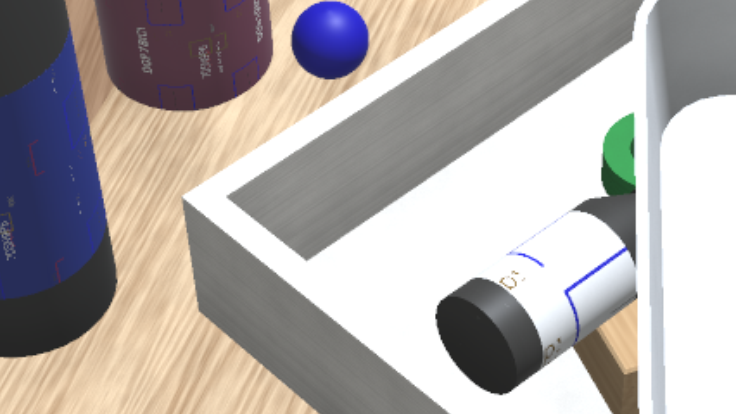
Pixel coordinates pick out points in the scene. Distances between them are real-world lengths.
distance from the point at (370, 273) to the point at (251, 269) is roughly 9 centimetres
The camera is separated from the ball near (330, 40) by 101 centimetres.
The bottle near (543, 295) appears at a camera distance of 81 centimetres.
